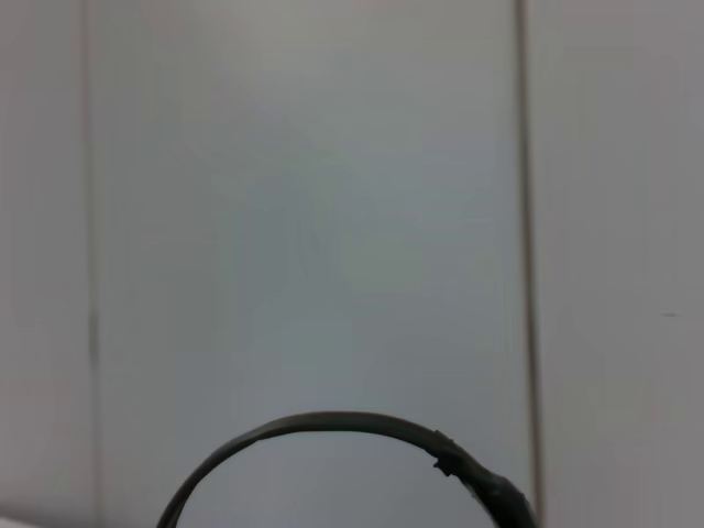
**Question:** which one closer to camera, pixel column 241, row 184 or pixel column 667, row 497? Answer in a sentence.
**Answer:** Comparing how far pixel column 241, row 184 and pixel column 667, row 497 are from the camera, the nearer is pixel column 667, row 497.

**Question:** Okay, pixel column 34, row 389 versus pixel column 396, row 409: which one's closer to the camera? Answer in a sentence.
**Answer:** In this photo, of pixel column 34, row 389 and pixel column 396, row 409, the one closer to the camera is pixel column 396, row 409.

**Question:** the camera and pixel column 395, row 322 less than 100 centimeters apart? (Y/N)
**Answer:** Y

**Question:** What is the depth value of pixel column 281, row 147? Answer in a sentence.
**Answer:** Pixel column 281, row 147 lies at roughly 49.1 centimeters from the camera.

